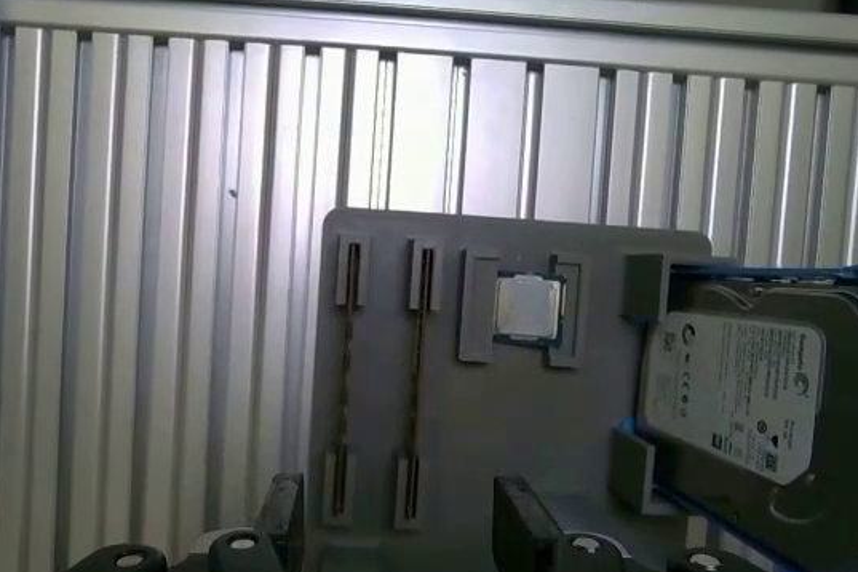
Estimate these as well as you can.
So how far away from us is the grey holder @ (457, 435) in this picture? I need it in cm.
33.1 cm
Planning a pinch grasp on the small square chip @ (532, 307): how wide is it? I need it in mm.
33 mm
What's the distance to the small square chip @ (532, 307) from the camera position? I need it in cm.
32.2 cm
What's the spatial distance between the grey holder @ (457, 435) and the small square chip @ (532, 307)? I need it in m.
0.077 m
